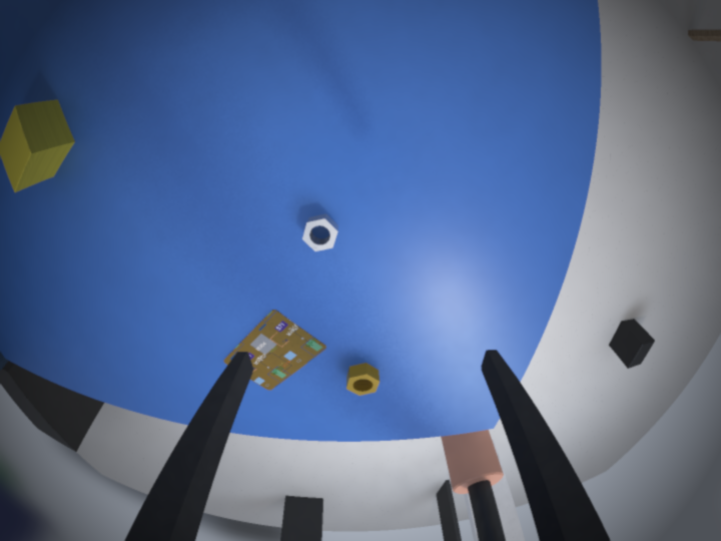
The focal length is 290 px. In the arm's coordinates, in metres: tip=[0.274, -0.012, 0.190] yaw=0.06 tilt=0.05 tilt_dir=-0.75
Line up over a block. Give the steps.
Block: pixel (54, 152)
Going straight down, the gripper lands at: (360, 252)
Gap right in the image ≈ -0.230 m
Gap up in the image ≈ 0.105 m
Image right, in the arm's axes = (cos(yaw), sin(yaw)) = (cos(0.06), sin(0.06)) = (0.998, 0.060)
Image up, in the arm's axes = (-sin(yaw), cos(yaw)) = (-0.060, 0.998)
Move = gap right · image right + gap up · image up = -0.230 · (0.998, 0.060) + 0.105 · (-0.060, 0.998) = (-0.236, 0.091) m
Target = tip + move = (0.274, -0.012) + (-0.236, 0.091) = (0.038, 0.079) m
Length of the move = √((-0.236)² + 0.091²) = 0.253 m
Already lined up (within 0.02 m)? 0.253 ≥ 0.02, so no
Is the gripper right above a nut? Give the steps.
Nut: pixel (320, 241)
Going straight down, the gripper lands at: (360, 252)
Gap right in the image ≈ -0.025 m
Gap up in the image ≈ 0.011 m
Image right, in the arm's axes = (cos(yaw), sin(yaw)) = (cos(0.06), sin(0.06)) = (0.998, 0.060)
Image up, in the arm's axes = (-sin(yaw), cos(yaw)) = (-0.060, 0.998)
Move = gap right · image right + gap up · image up = -0.025 · (0.998, 0.060) + 0.011 · (-0.060, 0.998) = (-0.026, 0.009) m
Target = tip + move = (0.274, -0.012) + (-0.026, 0.009) = (0.248, -0.003) m
Length of the move = √((-0.026)² + 0.009²) = 0.028 m
Lined up (within 0.02 m)? 0.028 ≥ 0.02, so no
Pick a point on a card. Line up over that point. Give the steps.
Card: pixel (277, 350)
Going straight down, the gripper lands at: (360, 252)
Gap right in the image ≈ -0.070 m
Gap up in the image ≈ -0.085 m
Image right, in the arm's axes = (cos(yaw), sin(yaw)) = (cos(0.06), sin(0.06)) = (0.998, 0.060)
Image up, in the arm's axes = (-sin(yaw), cos(yaw)) = (-0.060, 0.998)
Move = gap right · image right + gap up · image up = -0.070 · (0.998, 0.060) + (-0.085) · (-0.060, 0.998) = (-0.065, -0.089) m
Target = tip + move = (0.274, -0.012) + (-0.065, -0.089) = (0.209, -0.101) m
Length of the move = √((-0.065)² + (-0.089)²) = 0.110 m
Already lined up (within 0.02 m)? 0.110 ≥ 0.02, so no
